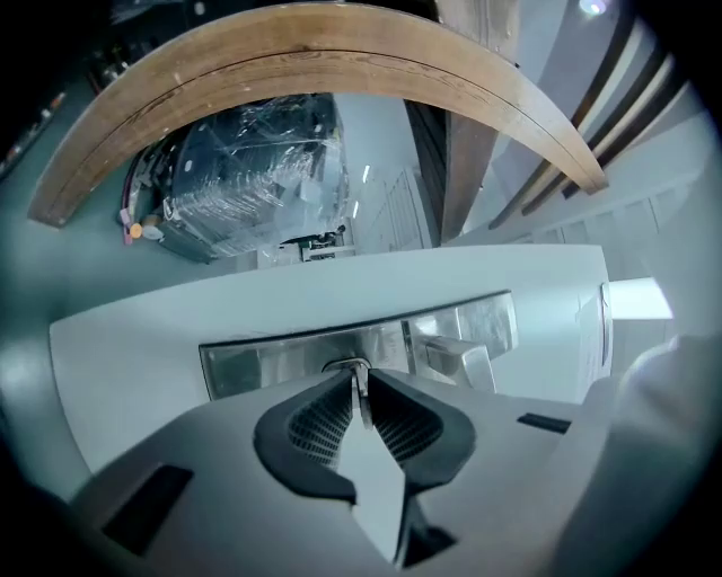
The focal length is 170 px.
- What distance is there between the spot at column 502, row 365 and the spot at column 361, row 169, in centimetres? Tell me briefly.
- 359 centimetres or so.
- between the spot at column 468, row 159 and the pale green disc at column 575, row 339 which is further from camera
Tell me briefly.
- I don't see the pale green disc anywhere in the frame.
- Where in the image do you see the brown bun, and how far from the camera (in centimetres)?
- This photo doesn't show any brown bun.
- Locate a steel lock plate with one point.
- column 271, row 362
